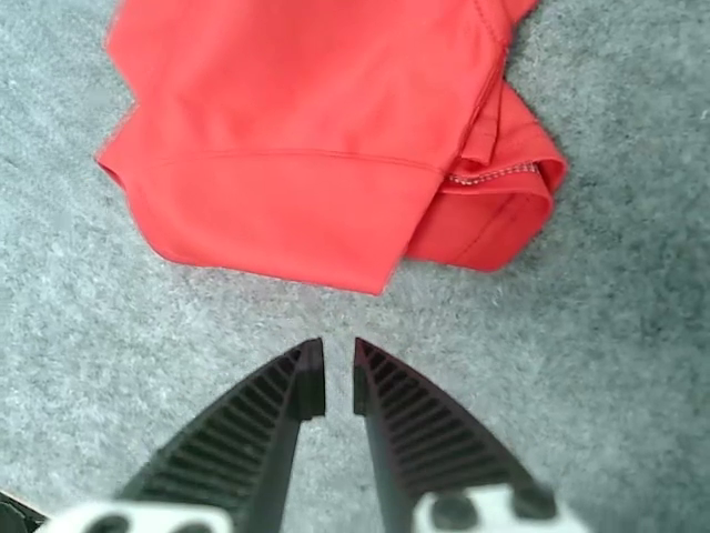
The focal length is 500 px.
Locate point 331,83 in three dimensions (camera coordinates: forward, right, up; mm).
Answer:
(200, -9, 73)

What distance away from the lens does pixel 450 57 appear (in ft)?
0.617

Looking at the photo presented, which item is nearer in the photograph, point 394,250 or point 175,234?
point 394,250

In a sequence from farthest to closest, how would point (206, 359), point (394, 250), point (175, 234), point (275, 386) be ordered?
point (206, 359) → point (175, 234) → point (394, 250) → point (275, 386)

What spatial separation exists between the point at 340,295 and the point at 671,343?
0.451 ft

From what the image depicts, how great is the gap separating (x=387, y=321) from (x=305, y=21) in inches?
4.89

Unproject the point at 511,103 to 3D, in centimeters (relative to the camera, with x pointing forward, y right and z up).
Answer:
(19.9, 6.3, 6.5)

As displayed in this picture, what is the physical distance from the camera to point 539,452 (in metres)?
0.212

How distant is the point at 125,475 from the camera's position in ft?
0.800

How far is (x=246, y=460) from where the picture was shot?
8.8cm

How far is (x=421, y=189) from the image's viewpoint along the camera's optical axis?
187 millimetres

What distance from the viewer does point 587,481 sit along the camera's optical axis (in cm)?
21.0

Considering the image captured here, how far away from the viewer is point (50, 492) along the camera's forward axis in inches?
9.84

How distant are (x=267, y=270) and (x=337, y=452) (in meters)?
0.092

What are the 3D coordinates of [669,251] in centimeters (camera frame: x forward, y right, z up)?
(20.2, 12.7, 0.6)

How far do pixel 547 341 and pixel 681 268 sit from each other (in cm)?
6.0

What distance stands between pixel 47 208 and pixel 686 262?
287mm

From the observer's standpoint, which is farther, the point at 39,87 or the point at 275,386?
the point at 39,87

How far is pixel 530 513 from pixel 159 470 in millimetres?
59

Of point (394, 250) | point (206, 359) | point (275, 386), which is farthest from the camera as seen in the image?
point (206, 359)

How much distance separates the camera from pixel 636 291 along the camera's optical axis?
204mm

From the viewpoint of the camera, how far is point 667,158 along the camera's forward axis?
0.200 metres

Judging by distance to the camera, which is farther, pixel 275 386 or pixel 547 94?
pixel 547 94
